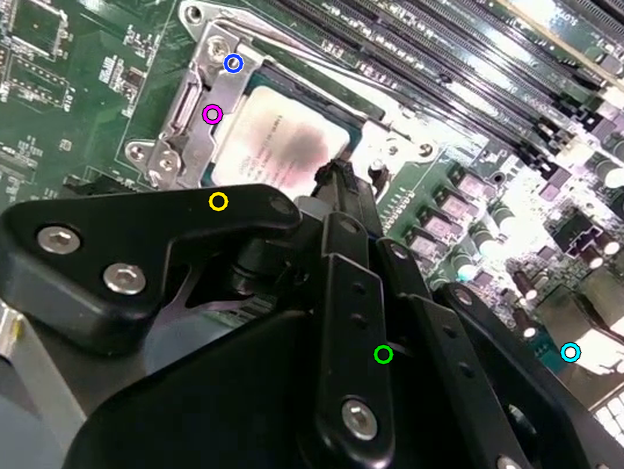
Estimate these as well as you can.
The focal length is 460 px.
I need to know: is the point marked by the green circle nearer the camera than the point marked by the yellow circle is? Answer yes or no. yes
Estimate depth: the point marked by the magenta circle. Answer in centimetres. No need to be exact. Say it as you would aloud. sixteen centimetres
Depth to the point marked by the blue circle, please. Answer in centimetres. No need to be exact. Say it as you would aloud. fifteen centimetres
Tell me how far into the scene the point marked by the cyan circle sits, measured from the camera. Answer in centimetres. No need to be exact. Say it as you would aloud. nineteen centimetres
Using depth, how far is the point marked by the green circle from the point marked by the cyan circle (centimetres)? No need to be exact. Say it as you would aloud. fourteen centimetres
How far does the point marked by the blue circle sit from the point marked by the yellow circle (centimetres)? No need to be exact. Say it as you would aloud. seven centimetres
